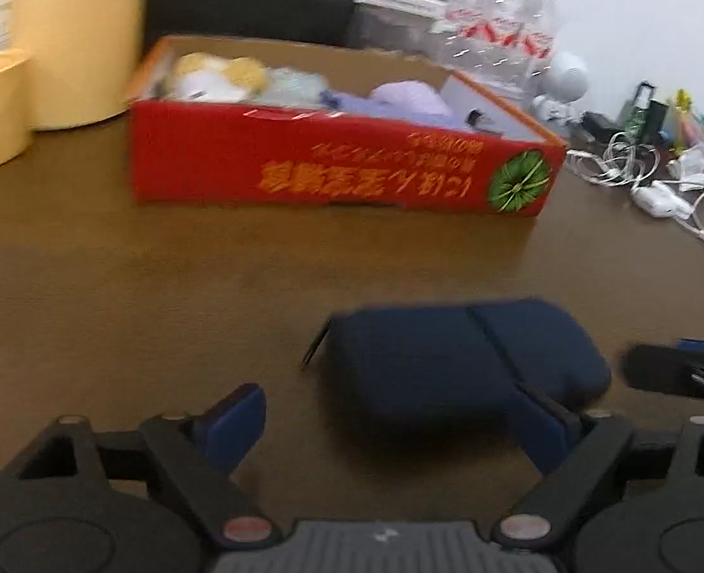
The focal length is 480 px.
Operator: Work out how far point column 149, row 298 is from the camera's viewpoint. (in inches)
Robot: 8.8 in
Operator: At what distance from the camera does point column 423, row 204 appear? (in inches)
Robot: 13.4 in
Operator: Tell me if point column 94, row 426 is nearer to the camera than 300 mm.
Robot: yep
